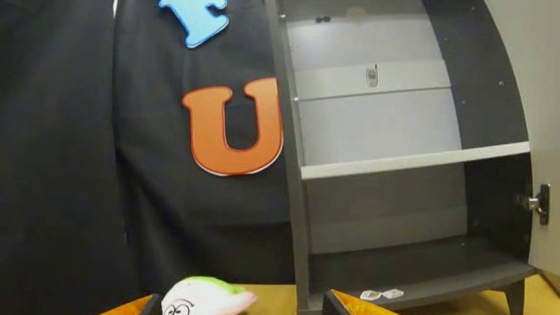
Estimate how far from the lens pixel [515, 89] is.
37.0 centimeters, roughly.
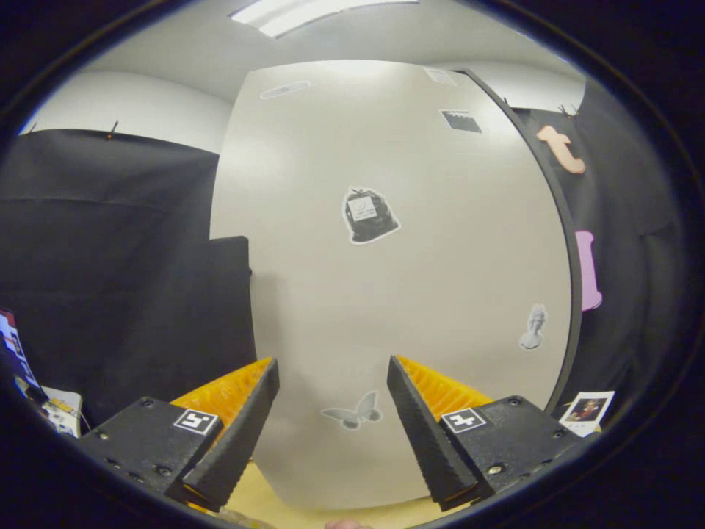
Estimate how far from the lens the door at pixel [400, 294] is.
18.0 centimeters, roughly.
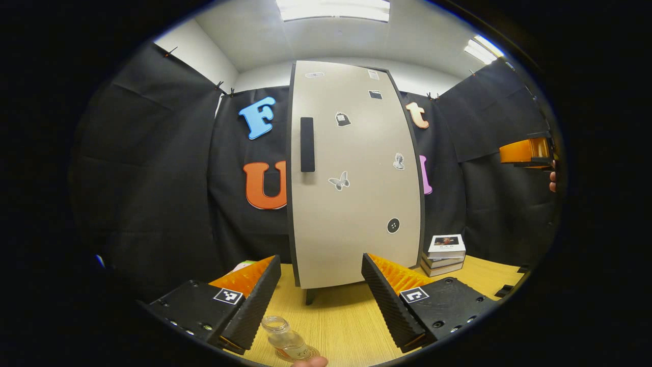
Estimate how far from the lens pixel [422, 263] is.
52.1 centimeters, roughly.
